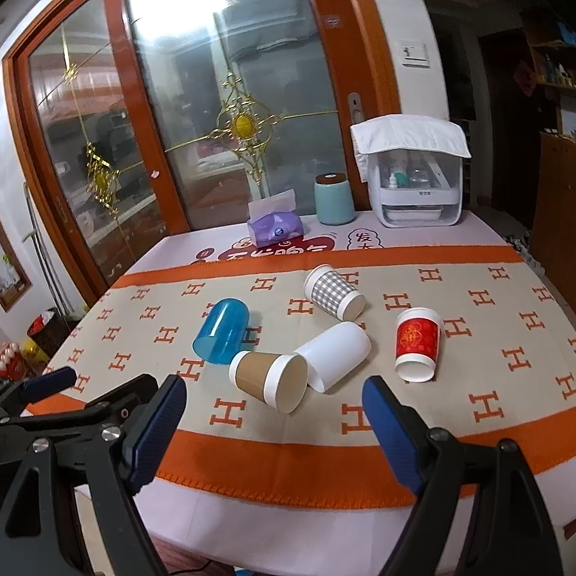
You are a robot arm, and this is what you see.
In Hebrew reading order, which of the grey checked cup at (333, 292) or the blue plastic cup at (220, 331) would be read last?
Answer:
the blue plastic cup
To grab the grey checked cup at (333, 292) from the side while staying clear of the blue plastic cup at (220, 331), approach from its right or left side, camera's view?
Answer:
right
If someone looks at this photo as it is, which side, left or right, should they search for the red paper cup at (416, 349)?
Answer:
right
